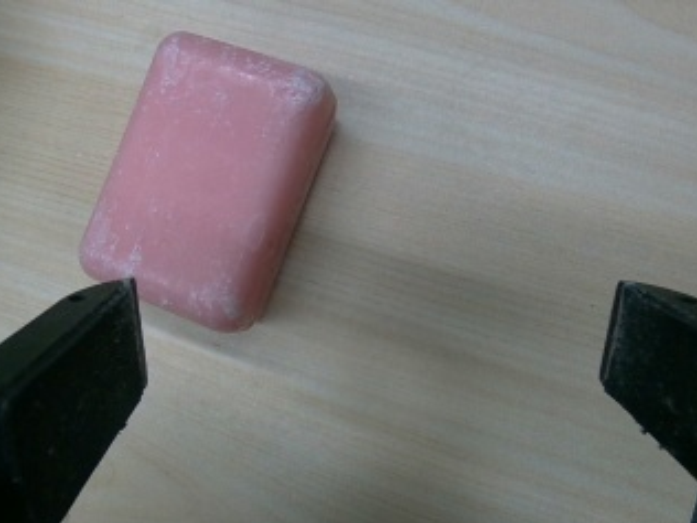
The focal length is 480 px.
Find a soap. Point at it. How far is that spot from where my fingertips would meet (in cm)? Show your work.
Where the fingertips would meet: at (368, 292), depth ≈ 11.2 cm
Soap: at (192, 223), depth ≈ 12.9 cm
Forward = object depth − fingertip depth = 12.9 − 11.2 = 1.7 cm
Right of the fingertips ≈ -4.6 cm
Down from the fingertips ≈ -1.7 cm
Distance = √(forward² + right² + down²) = √(1.7² + (-4.6)² + (-1.7)²) = 5.2 cm
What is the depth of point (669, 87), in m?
0.140
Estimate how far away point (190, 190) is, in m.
0.130
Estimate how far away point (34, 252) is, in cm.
16.9
